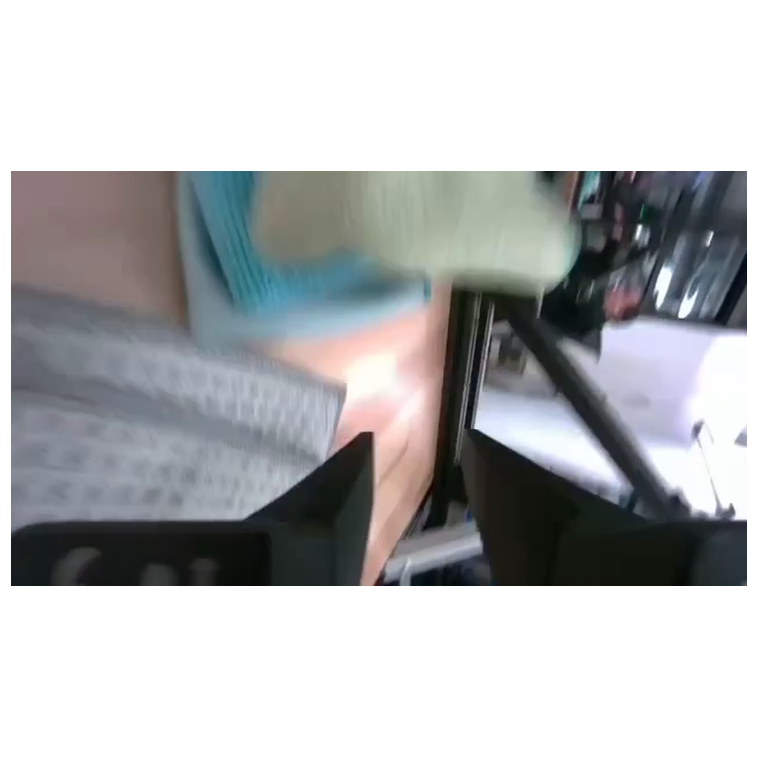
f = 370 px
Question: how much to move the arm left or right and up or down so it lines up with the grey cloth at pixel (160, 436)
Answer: About 68 mm to the left and 9 mm up.

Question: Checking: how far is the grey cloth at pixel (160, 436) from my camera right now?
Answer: It's 96 mm away.

